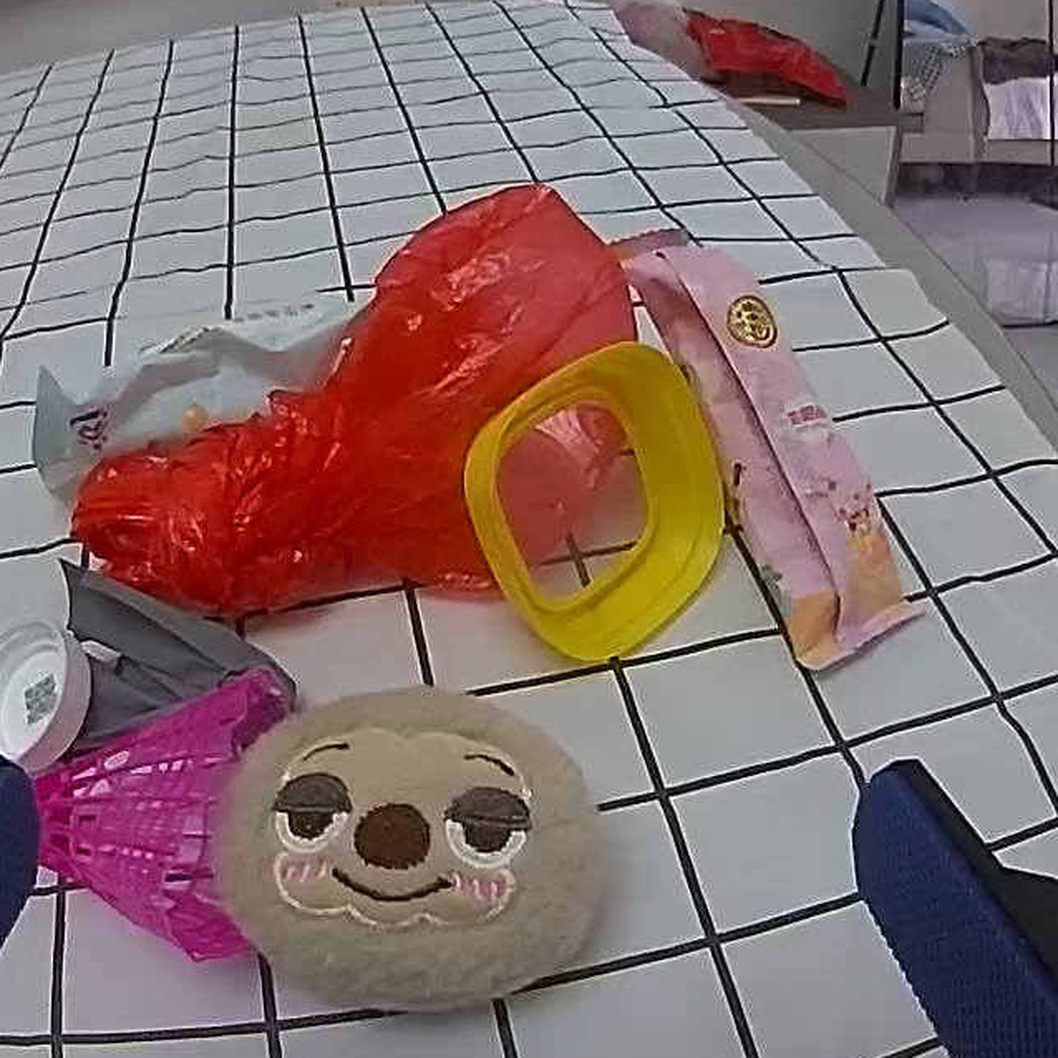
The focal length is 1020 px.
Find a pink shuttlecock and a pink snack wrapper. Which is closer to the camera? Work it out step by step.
Pink shuttlecock: at (130, 810), depth ≈ 19.2 cm
Pink snack wrapper: at (801, 496), depth ≈ 24.8 cm
Compare the depths: 19.2 < 24.8
Closer to the camera: pink shuttlecock
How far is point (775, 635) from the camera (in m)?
0.253
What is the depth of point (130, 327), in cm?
37.6
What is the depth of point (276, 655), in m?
0.260
